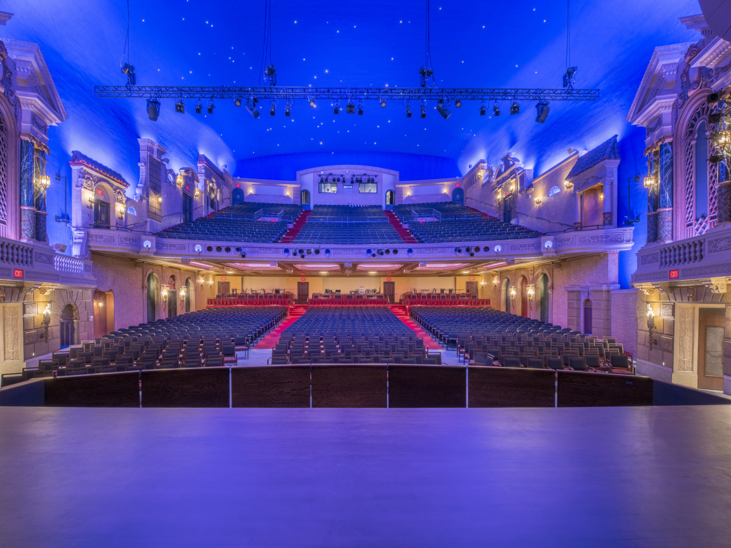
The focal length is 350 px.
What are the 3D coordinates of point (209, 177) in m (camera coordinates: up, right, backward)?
(7.54, -12.31, -27.06)

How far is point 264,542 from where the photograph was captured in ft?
4.95

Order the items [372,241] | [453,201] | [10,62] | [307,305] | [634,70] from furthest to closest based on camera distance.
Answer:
[453,201] > [307,305] > [372,241] > [634,70] > [10,62]

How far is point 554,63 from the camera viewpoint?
16.7m

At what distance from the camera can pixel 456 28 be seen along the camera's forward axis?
1596 centimetres

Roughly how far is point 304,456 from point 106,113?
19448mm

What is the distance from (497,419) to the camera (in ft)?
9.77

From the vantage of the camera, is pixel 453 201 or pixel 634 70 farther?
pixel 453 201

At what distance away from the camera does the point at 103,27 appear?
13.1m

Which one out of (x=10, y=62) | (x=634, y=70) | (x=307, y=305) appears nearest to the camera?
(x=10, y=62)

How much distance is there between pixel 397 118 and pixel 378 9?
10268mm

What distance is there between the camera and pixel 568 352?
9.18m

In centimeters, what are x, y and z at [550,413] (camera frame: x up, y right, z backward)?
(-121, 159, -313)

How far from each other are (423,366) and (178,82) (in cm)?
2026

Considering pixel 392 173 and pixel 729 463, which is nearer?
pixel 729 463

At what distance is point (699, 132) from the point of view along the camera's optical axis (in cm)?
904

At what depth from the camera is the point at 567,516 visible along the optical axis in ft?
5.78

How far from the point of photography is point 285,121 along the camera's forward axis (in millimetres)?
25322

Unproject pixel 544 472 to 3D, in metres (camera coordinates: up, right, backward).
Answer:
(-1.18, 1.05, -2.14)

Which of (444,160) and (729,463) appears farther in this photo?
(444,160)

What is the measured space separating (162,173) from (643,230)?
2334 centimetres

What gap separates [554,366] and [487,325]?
6.40 metres

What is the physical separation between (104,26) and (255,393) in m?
16.6
